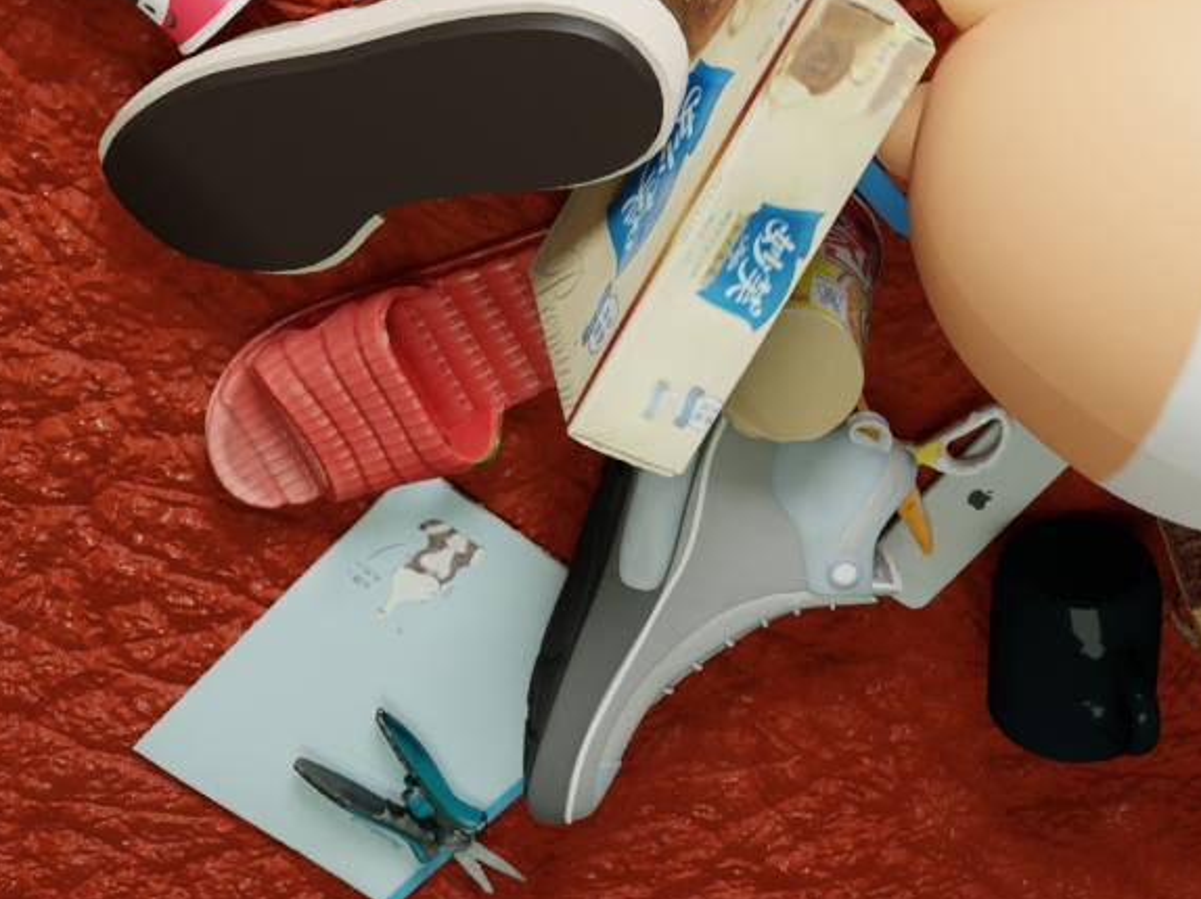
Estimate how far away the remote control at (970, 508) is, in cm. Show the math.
Opposite edges: (1031, 434), (880, 596)
Real size across the view ≈ 11.3 cm
Size in the image = √((1031 - 880)² + (596 - 434)²) = 221 px
Focal length ≈ 1920 px
Depth = focal length × real size / size in the image = 1920 × 11.3 / 221 = 98.2 cm
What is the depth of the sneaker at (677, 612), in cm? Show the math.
Opposite edges: (525, 758), (918, 466)
Real size across the view ≈ 24.3 cm
Size in the image = √((918 - 525)² + (758 - 466)²) = 490 px
Depth = focal length × real size / size in the image = 1920 × 24.3 / 490 = 95.2 cm
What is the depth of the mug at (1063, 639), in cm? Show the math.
Opposite edges: (1074, 514), (1074, 762)
Real size across the view ≈ 12.3 cm
Size in the image = 762 - 514 = 248 px
Depth = focal length × real size / size in the image = 1920 × 12.3 / 248 = 95.2 cm
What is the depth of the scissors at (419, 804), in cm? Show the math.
Opposite edges: (296, 759), (525, 879)
Real size across the view ≈ 14.1 cm
Size in the image = √((525 - 296)² + (879 - 759)²) = 259 px
Depth = focal length × real size / size in the image = 1920 × 14.1 / 259 = 104.5 cm
